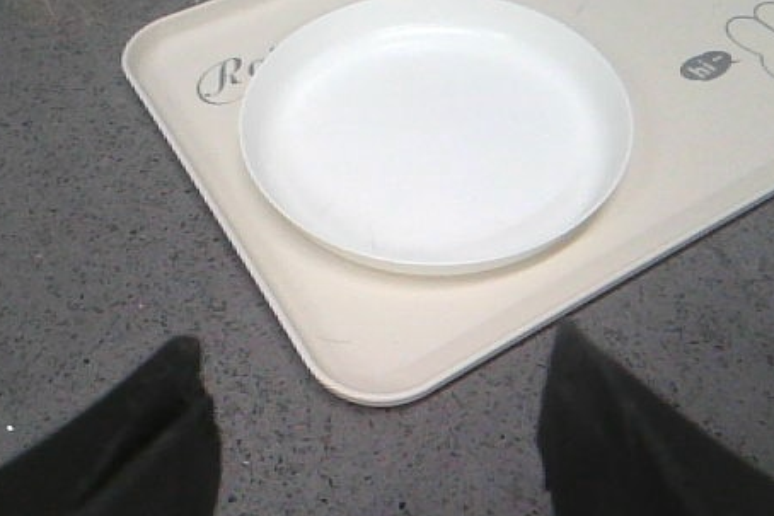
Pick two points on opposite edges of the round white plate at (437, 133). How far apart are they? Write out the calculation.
Actual size ≈ 18.0 cm
Edge pixels: (241, 132), (631, 132)
Apparent size = 631 − 241 = 390 px
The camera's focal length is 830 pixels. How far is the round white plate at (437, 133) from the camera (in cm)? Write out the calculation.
Distance = focal length × actual size / apparent size = 830 × 18.0 / 390 = 38.3 cm
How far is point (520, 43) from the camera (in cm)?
44.1
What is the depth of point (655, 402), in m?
0.094
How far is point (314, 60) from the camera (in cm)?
43.3
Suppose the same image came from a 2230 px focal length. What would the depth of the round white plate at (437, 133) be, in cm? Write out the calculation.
Distance = focal length × actual size / apparent size = 2230 × 18.0 / 390 = 102.9 cm
